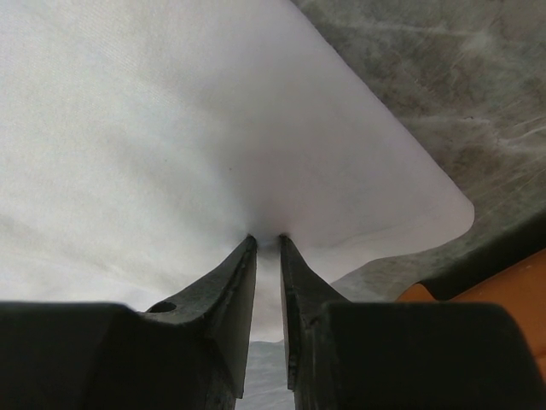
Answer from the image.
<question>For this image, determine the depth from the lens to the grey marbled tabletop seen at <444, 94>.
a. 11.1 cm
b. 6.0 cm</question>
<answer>a</answer>
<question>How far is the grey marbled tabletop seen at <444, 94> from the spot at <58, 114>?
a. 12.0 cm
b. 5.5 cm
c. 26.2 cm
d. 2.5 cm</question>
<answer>a</answer>
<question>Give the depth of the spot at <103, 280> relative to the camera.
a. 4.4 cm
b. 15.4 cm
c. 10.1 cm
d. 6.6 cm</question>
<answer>b</answer>
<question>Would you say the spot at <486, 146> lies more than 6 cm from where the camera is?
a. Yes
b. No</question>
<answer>a</answer>
